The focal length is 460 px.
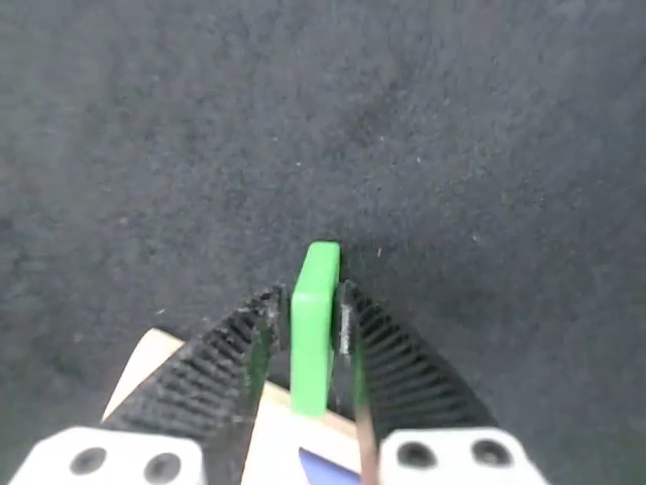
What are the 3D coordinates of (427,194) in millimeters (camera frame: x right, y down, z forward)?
(33, -12, 136)

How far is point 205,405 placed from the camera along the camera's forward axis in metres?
0.087

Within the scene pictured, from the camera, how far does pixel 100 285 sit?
0.481ft

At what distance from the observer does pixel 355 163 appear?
13.3 centimetres

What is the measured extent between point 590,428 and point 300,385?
0.361 ft

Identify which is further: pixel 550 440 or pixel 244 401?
pixel 550 440

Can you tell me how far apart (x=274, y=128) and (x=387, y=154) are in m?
0.033

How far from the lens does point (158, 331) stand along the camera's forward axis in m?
0.150

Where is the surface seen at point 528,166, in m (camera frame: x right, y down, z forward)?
(0.061, -0.020, 0.133)

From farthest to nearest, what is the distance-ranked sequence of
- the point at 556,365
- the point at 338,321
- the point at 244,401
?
1. the point at 556,365
2. the point at 338,321
3. the point at 244,401

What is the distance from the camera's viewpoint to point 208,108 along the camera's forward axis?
0.424 ft

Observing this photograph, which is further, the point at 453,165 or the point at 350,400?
the point at 350,400

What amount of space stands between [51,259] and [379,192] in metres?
0.103

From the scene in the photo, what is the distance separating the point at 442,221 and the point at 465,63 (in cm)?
4.5

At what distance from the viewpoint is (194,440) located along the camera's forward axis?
0.079 meters

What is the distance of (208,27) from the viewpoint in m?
0.123

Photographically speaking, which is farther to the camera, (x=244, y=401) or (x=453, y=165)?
(x=453, y=165)

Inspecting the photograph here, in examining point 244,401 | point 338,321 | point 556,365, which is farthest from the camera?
point 556,365

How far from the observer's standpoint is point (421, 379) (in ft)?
0.308

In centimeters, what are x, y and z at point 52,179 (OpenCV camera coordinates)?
(-7.8, -1.7, 13.6)

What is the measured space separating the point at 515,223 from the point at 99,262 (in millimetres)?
128

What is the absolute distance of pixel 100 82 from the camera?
12.7 cm

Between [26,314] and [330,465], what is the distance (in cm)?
11.3
